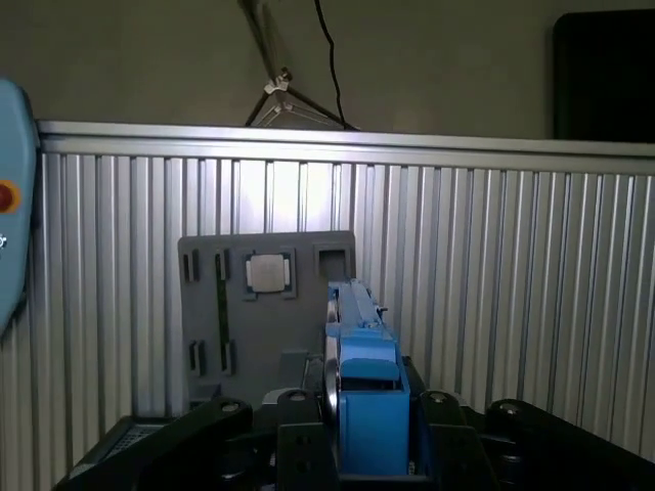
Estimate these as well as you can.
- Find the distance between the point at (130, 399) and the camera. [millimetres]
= 487
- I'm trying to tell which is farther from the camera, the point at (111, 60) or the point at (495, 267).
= point at (111, 60)
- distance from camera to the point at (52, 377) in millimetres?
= 483
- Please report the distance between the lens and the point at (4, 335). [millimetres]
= 477
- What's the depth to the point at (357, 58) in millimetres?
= 1219
